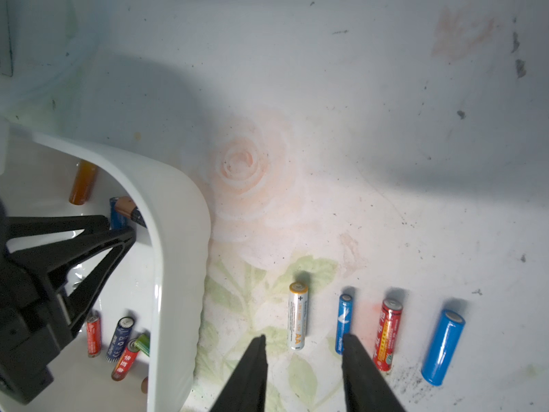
**Question:** Please report the distance between the lens and the point at (67, 71). I need it in meters.
**Answer:** about 0.210 meters

**Question:** From the camera, how far is the point at (506, 392)? I need it in meters.
**Answer:** about 0.146 meters

**Question:** What's farther from the viewpoint: the point at (233, 29) or the point at (477, 217)?
**Answer:** the point at (233, 29)

**Question:** What distance is the point at (234, 190) from the camera at? I need it in meters.
**Answer:** about 0.182 meters

**Question:** Find the real distance, not the image one, between the point at (67, 71) and the point at (477, 217). I need it in meters.
**Answer:** about 0.324 meters

**Question:** Checking: how far is the point at (309, 181) from my camera right now? I need it in meters.
**Answer:** about 0.162 meters

**Question:** How far away does the point at (259, 87) sit from the point where this was shot? I need it in meters.
**Answer:** about 0.161 meters

**Question:** Please estimate how far the point at (309, 181) lies from the point at (234, 190). I need it in meters.
**Answer:** about 0.059 meters

